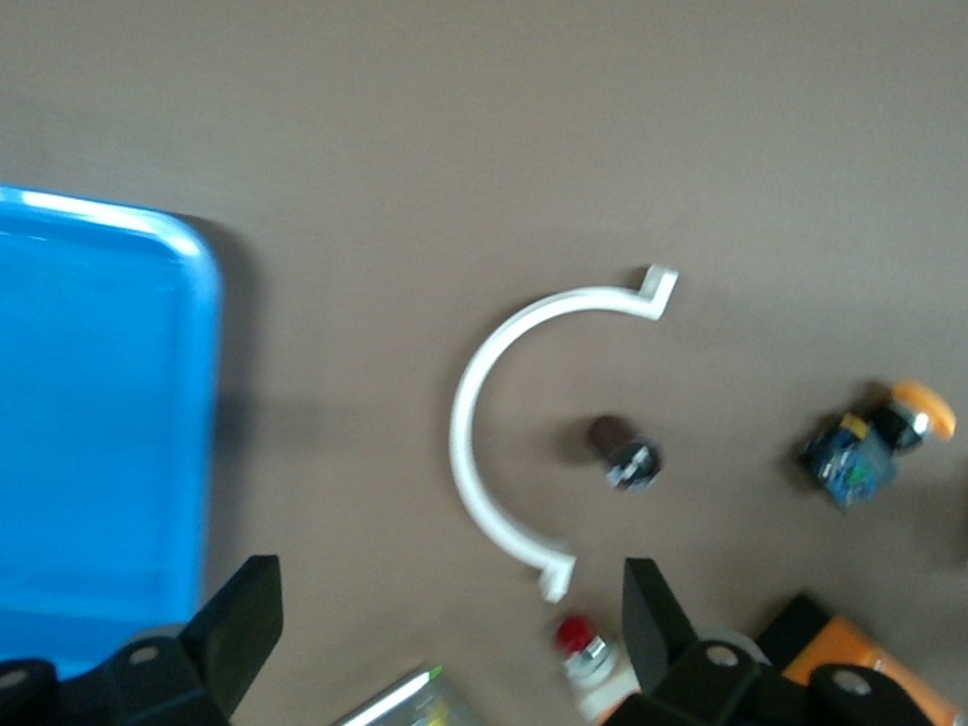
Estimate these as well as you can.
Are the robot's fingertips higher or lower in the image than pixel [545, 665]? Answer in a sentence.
In the image, the robot's fingertips appear higher than pixel [545, 665].
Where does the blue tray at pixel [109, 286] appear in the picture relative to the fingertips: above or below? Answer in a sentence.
In the picture, the blue tray at pixel [109, 286] is above the fingertips.
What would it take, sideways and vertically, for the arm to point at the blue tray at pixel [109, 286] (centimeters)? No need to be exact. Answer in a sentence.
To line the gripper up with the blue tray, it should move 19cm left and 9cm up.
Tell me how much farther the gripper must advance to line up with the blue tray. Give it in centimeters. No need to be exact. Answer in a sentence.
Looking down the gripper's axis, the fingertips are behind the blue tray by 15cm.
